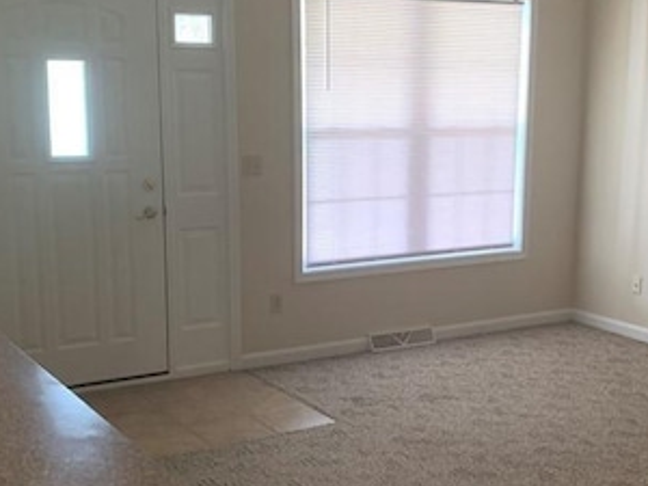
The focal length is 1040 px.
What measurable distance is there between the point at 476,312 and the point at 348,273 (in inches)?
40.3

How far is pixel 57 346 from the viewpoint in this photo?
5305mm

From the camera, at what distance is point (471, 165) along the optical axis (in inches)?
257

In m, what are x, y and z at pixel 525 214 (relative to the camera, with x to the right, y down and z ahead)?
(1.31, -0.18, 6.71)

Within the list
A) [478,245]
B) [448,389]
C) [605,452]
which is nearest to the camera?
[605,452]

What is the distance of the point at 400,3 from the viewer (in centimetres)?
609

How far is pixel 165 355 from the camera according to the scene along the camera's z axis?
561cm

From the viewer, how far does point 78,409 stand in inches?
86.0

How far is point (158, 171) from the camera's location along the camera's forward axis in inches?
215

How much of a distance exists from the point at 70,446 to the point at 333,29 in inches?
167

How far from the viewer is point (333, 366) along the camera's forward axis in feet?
19.3

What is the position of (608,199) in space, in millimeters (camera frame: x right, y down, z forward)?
(1838, -280, 6663)

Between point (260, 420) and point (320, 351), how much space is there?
1.19 m

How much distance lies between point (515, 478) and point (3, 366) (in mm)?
2325

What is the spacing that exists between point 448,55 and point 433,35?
0.16m

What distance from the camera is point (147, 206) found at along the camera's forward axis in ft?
17.9

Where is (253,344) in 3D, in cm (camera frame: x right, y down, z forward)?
(-39, 57, 584)

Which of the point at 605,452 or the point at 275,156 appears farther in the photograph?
the point at 275,156

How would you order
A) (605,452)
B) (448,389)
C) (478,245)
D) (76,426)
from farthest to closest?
(478,245), (448,389), (605,452), (76,426)

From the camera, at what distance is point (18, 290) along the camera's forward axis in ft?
16.9

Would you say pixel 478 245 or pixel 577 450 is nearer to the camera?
pixel 577 450

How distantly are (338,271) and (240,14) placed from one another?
5.02ft

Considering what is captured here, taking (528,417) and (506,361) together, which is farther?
(506,361)
